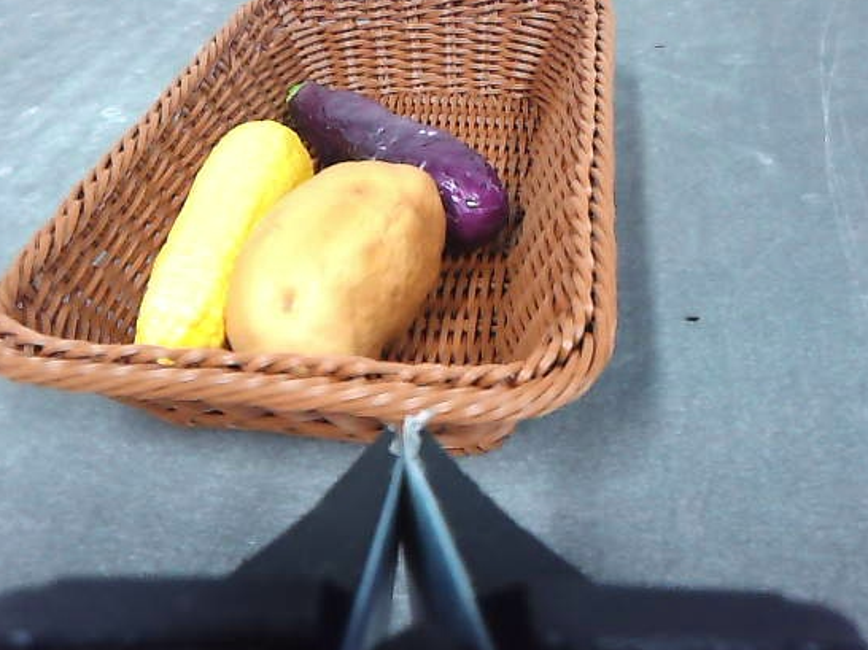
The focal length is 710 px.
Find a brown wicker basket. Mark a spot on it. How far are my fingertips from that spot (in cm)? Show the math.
Where the fingertips would meet: pixel (412, 442), depth ~ 13.4 cm
Brown wicker basket: pixel (498, 59), depth ~ 38.9 cm
Ahead = object depth - fingertip depth = 38.9 - 13.4 = 25.5 cm
Right of the fingertips ~ 4.6 cm
Down from the fingertips ~ -15.9 cm
Distance = sqrt(ahead**2 + right**2 + down**2) = sqrt(25.5**2 + 4.6**2 + (-15.9)**2) = 30.4 cm
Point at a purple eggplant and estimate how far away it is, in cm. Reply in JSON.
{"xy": [345, 124], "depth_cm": 31.2}
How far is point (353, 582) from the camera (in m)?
0.078
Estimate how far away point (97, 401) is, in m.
0.269
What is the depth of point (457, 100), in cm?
39.9
